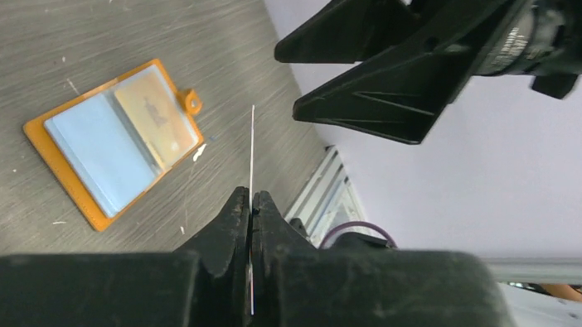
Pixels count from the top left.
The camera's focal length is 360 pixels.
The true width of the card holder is 101 mm.
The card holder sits 321 mm from the camera.
